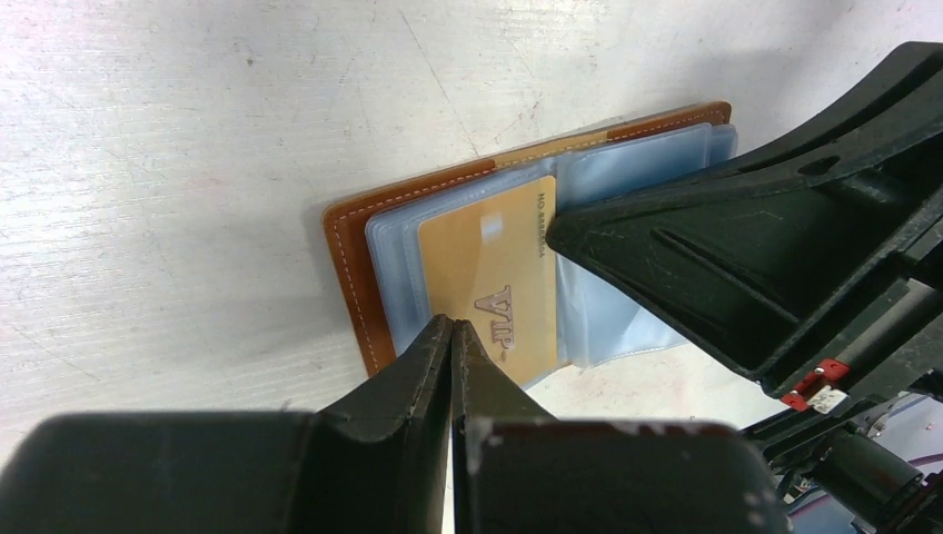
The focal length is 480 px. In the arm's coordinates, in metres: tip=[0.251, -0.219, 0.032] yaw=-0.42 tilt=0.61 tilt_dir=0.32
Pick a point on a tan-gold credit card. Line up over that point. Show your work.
Tan-gold credit card: at (489, 266)
Spot straight below the gripper: (434, 306)
Gap right in the image ≈ 0.021 m
Gap up in the image ≈ 0.009 m
Image right, in the arm's axes = (cos(yaw), sin(yaw)) = (cos(-0.42), sin(-0.42)) = (0.913, -0.408)
Image up, in the arm's axes = (-sin(yaw), cos(yaw)) = (0.408, 0.913)
Move = gap right × image right + gap up × image up = 0.021 × (0.913, -0.408) + 0.009 × (0.408, 0.913) = (0.023, 0.000) m
Target = tip + move = (0.251, -0.219) + (0.023, 0.000) = (0.274, -0.219) m
Length of the move = √(0.023² + 0.000²) = 0.023 m
Lined up already (within 0.02 m)? 0.023 ≥ 0.02, so no
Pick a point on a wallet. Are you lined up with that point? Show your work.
Wallet: at (348, 214)
Spot straight below the gripper: (434, 306)
Gap right in the image ≈ -0.022 m
Gap up in the image ≈ 0.033 m
Image right, in the arm's axes = (cos(yaw), sin(yaw)) = (cos(-0.42), sin(-0.42)) = (0.913, -0.408)
Image up, in the arm's axes = (-sin(yaw), cos(yaw)) = (0.408, 0.913)
Move = gap right × image right + gap up × image up = -0.022 × (0.913, -0.408) + 0.033 × (0.408, 0.913) = (-0.007, 0.039) m
Target = tip + move = (0.251, -0.219) + (-0.007, 0.039) = (0.244, -0.180) m
Length of the move = √((-0.007)² + 0.039²) = 0.040 m
Lined up (within 0.02 m)? 0.040 ≥ 0.02, so no
